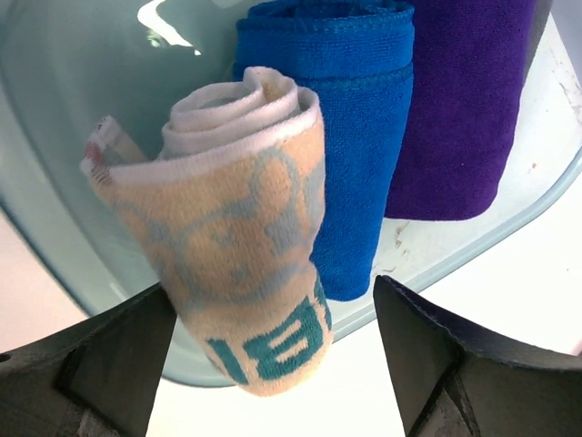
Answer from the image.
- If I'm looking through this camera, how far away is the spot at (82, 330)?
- I'd estimate 9.0 cm.
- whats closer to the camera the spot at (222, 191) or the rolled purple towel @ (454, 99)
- I'd say the spot at (222, 191).
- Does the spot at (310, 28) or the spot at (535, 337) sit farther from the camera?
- The more distant is the spot at (535, 337).
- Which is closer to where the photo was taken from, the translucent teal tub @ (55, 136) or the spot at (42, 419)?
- I'd say the spot at (42, 419).
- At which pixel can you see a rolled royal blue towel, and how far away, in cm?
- (354, 136), 15.6 cm
